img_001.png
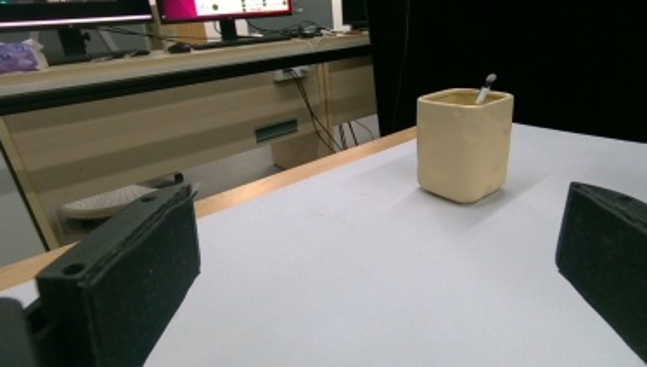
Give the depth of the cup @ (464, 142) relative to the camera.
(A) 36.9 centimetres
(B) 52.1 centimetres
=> A
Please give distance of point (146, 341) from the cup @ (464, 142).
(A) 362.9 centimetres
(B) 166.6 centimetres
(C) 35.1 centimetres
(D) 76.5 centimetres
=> C
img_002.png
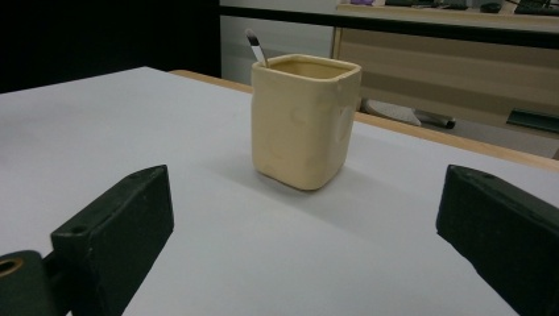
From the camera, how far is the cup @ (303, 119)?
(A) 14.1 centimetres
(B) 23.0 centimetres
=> B
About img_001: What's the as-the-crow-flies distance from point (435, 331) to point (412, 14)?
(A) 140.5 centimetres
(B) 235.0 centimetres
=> A
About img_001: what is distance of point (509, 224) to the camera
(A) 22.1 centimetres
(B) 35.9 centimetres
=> B
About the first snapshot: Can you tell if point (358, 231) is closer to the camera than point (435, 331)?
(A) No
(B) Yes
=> A
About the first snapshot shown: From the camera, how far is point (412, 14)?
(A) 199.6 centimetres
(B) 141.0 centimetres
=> B
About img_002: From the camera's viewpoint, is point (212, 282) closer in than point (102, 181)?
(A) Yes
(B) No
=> A
